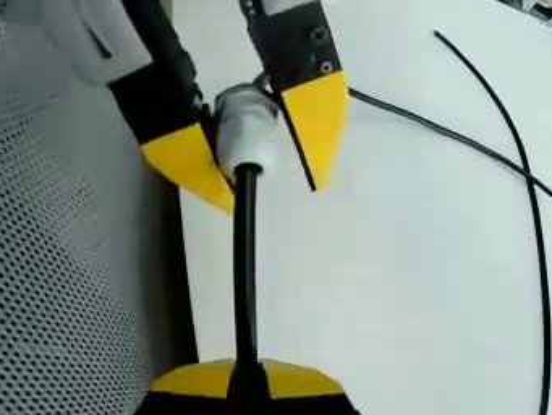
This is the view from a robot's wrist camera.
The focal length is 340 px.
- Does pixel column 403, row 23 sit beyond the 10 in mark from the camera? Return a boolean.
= True
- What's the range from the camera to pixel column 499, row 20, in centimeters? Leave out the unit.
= 51.7
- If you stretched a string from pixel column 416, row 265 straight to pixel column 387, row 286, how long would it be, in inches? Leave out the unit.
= 1.2
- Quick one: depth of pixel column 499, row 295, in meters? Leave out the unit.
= 0.229
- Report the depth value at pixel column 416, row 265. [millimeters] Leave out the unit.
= 227
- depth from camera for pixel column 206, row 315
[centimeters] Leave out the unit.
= 18.8
